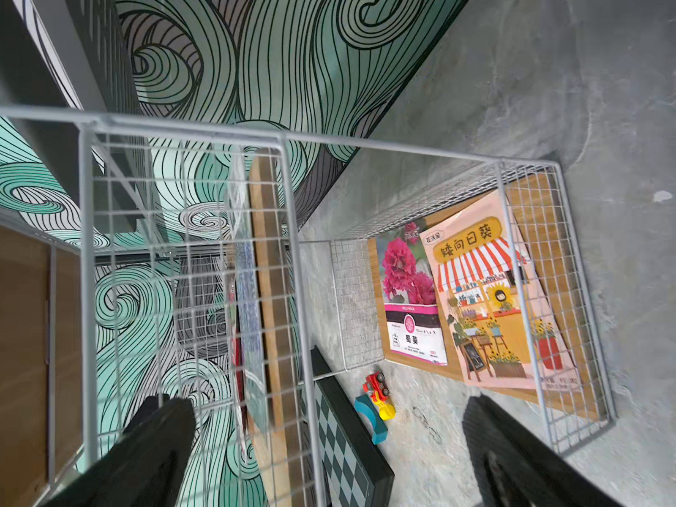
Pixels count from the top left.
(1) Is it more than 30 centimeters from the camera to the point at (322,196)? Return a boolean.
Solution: True
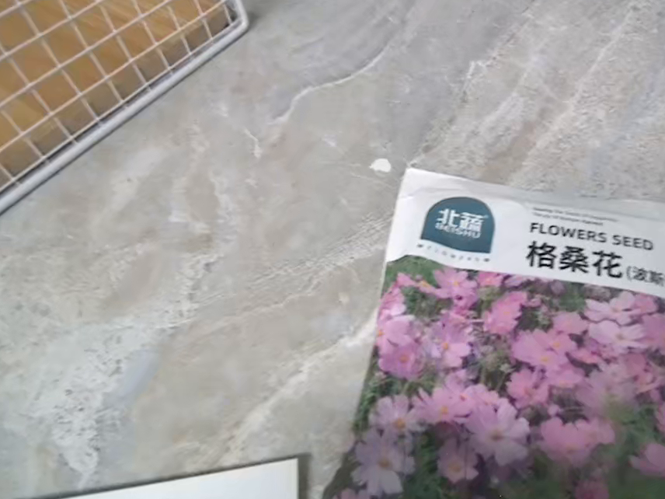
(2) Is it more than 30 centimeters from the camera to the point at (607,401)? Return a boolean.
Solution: False
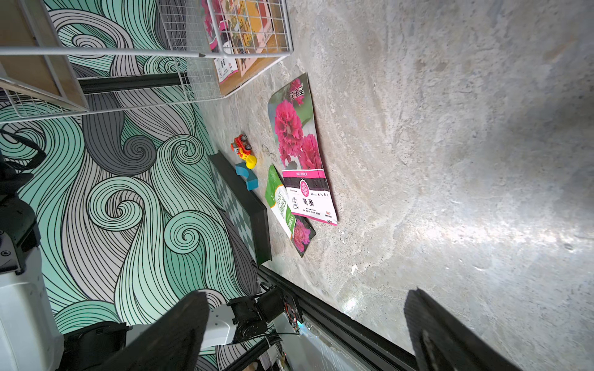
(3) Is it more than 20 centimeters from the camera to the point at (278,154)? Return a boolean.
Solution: True
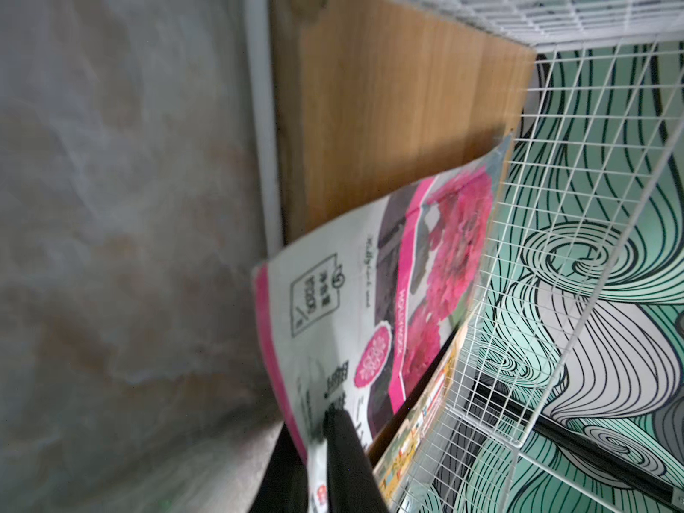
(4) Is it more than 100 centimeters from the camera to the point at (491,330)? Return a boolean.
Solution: False
